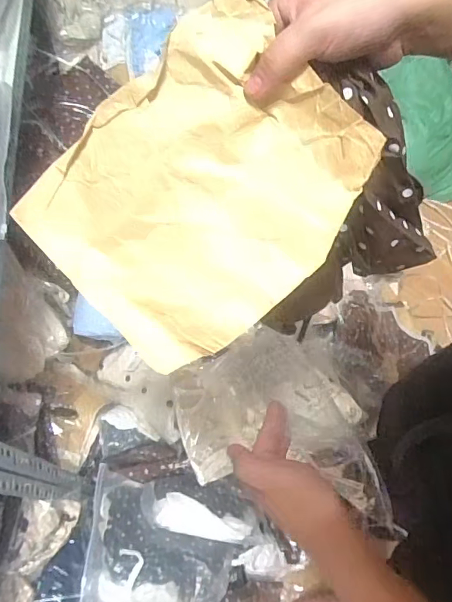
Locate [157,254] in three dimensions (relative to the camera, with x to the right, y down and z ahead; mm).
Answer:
(-51, -35, 352)

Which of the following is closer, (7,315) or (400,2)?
(400,2)

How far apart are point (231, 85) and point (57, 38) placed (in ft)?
3.843

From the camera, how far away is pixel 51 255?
1.165 feet

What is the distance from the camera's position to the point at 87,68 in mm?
1236

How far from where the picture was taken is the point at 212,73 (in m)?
0.308

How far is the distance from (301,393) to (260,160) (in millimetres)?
719

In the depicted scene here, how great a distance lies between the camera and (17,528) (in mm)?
722

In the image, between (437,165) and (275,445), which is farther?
(437,165)

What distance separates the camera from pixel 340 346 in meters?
1.050

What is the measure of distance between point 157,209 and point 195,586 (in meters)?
0.807

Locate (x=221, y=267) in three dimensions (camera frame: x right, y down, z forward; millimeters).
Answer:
(-3, -24, 336)

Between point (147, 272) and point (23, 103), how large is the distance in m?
1.032

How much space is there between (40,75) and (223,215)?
1146mm

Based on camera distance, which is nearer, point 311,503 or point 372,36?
point 372,36

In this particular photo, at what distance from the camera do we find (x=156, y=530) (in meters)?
0.899

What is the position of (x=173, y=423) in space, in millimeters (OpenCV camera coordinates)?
(-109, 252, 984)

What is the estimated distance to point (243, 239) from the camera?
0.328m

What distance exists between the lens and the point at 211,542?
0.923 meters

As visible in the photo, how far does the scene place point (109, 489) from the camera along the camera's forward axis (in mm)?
978

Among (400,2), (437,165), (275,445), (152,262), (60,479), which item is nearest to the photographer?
(400,2)

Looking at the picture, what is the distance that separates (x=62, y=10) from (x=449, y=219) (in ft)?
4.247

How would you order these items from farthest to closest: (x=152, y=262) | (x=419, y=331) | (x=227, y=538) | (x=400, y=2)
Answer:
(x=419, y=331) → (x=227, y=538) → (x=152, y=262) → (x=400, y=2)
